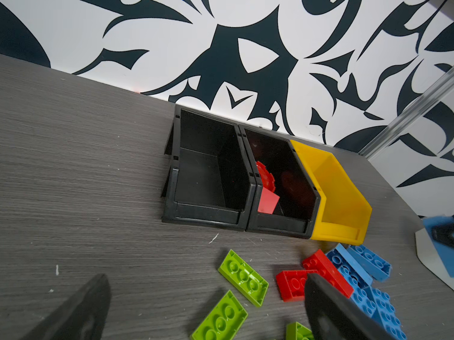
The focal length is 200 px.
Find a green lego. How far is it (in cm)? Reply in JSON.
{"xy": [236, 270], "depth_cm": 26.7}
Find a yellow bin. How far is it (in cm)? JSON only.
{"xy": [344, 212], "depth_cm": 39.5}
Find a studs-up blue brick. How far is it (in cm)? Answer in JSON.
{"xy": [378, 267], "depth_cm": 34.3}
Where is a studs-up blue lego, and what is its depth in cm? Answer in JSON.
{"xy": [384, 316], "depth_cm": 29.4}
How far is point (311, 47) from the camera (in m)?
0.51
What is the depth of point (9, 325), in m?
0.17
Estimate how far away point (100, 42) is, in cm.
44.3
